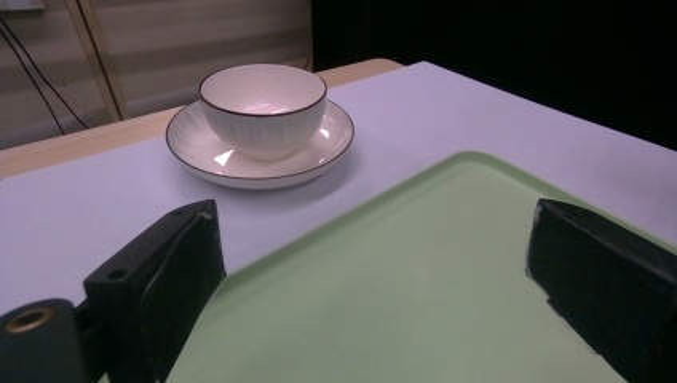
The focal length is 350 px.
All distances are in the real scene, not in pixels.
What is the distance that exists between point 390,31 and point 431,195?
96.2 centimetres

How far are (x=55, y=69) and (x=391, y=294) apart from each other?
141.2cm

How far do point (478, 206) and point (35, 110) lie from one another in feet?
4.71

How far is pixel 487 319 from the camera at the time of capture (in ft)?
0.73

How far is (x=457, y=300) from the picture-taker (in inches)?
9.16

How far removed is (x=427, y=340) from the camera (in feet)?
0.69

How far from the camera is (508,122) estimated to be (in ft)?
1.47

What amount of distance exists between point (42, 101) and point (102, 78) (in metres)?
0.20

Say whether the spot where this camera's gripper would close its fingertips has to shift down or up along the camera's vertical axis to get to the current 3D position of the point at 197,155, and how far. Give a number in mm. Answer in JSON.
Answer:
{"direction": "up", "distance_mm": 42}

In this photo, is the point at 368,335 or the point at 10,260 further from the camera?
the point at 10,260

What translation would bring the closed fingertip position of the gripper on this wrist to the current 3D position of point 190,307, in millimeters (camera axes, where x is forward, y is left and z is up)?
(-40, 41, -17)

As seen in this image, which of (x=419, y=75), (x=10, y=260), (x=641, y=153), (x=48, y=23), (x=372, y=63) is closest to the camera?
(x=10, y=260)

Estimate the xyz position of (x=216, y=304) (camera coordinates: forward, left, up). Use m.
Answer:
(0.217, 0.077, -0.071)

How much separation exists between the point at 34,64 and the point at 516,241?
144.4 centimetres

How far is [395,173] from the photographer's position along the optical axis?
1.143 feet

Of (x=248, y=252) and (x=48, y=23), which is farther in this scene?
(x=48, y=23)

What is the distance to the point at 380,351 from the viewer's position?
202mm

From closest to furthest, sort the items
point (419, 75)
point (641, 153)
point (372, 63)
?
1. point (641, 153)
2. point (419, 75)
3. point (372, 63)

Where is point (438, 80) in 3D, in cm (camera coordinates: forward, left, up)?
(54.4, -15.7, 17.5)

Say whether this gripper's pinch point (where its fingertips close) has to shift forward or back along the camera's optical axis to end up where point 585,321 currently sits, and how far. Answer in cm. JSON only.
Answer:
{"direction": "back", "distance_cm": 4.1}

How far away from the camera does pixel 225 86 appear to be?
33.9cm

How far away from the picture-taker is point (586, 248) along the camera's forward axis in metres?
0.07

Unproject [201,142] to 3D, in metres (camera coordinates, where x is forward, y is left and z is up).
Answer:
(0.350, 0.139, 0.050)

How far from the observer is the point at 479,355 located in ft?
0.67

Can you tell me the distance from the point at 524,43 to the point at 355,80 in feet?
1.60

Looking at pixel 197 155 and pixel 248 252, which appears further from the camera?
pixel 197 155

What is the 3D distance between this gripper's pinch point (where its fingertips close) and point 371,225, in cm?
17.0
